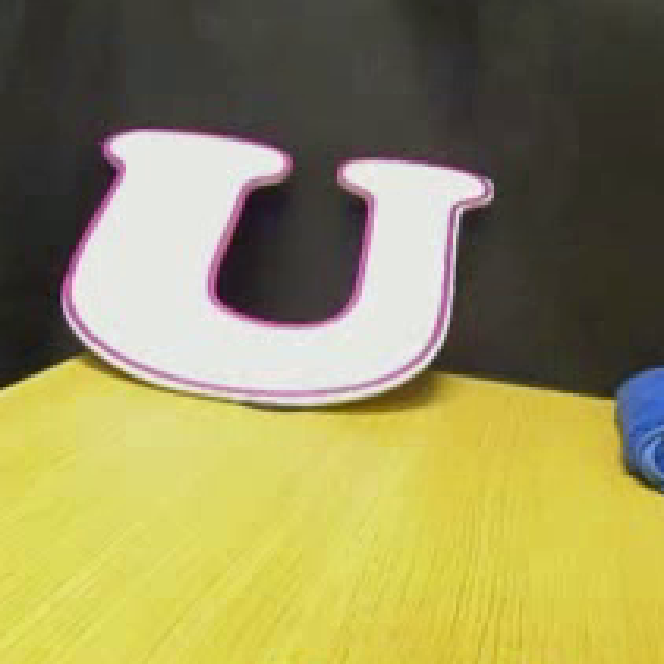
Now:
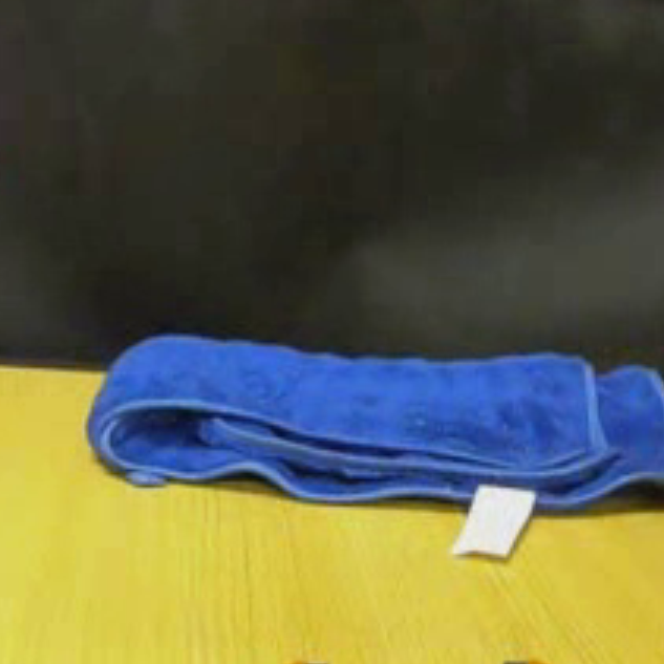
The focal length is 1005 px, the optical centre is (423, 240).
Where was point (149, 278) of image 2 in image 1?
[639, 312]
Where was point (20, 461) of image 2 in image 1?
[551, 467]
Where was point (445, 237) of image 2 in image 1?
out of view
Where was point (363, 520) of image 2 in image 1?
out of view
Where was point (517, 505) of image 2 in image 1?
out of view
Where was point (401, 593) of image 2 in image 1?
out of view
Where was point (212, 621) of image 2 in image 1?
out of view
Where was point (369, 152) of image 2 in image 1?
out of view
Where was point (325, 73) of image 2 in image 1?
out of view
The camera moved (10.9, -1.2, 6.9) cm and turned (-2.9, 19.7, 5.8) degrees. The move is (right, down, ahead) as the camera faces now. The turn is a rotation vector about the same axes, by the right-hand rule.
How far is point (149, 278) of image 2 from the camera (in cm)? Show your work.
Same point in image 1: (639, 312)
Lens distortion: too large to triangulate
Estimated depth ~ 70.6 cm
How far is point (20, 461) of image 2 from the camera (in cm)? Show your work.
Same point in image 1: (551, 467)
Lens distortion: too large to triangulate
Estimated depth ~ 49.1 cm
